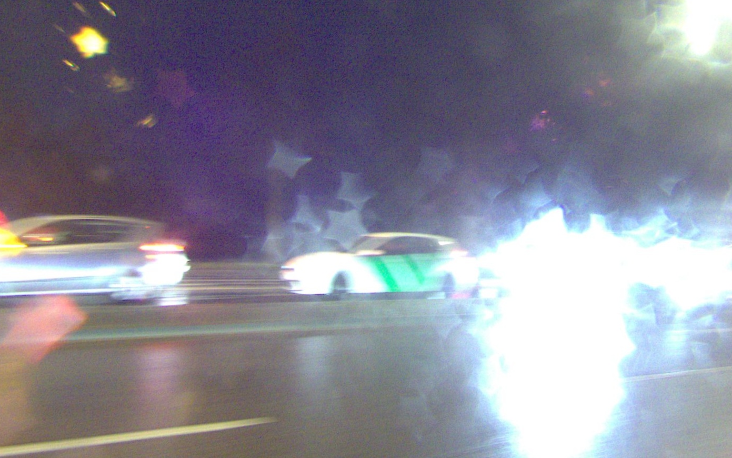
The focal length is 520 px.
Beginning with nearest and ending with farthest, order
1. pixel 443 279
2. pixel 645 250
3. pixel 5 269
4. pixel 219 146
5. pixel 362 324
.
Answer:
pixel 362 324 < pixel 5 269 < pixel 443 279 < pixel 645 250 < pixel 219 146

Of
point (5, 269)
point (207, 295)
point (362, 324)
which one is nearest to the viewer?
point (362, 324)

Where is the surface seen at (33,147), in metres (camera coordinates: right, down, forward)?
(-23.04, -5.43, 37.46)

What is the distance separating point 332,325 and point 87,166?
32.3 meters

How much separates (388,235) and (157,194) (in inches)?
1659

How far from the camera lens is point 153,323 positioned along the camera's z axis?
7087 millimetres

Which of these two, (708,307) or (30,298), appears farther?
(708,307)

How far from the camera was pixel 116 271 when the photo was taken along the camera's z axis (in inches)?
380

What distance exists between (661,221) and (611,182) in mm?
17683

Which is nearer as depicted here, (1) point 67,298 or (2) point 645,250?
(1) point 67,298

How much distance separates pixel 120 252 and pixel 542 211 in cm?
3301

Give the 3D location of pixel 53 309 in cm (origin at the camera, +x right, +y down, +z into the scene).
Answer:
(-438, 110, 751)

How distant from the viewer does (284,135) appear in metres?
22.3

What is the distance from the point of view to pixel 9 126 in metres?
34.7

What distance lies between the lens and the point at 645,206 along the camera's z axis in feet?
136

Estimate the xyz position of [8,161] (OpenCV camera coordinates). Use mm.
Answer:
(-22974, -4179, 34786)

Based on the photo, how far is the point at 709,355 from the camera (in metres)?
6.42

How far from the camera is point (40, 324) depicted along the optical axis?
671cm

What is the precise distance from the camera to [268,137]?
22796 mm

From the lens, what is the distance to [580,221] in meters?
41.6

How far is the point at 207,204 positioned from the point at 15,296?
7.80 metres

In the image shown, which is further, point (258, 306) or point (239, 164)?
point (239, 164)

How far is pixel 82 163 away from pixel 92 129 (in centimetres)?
221
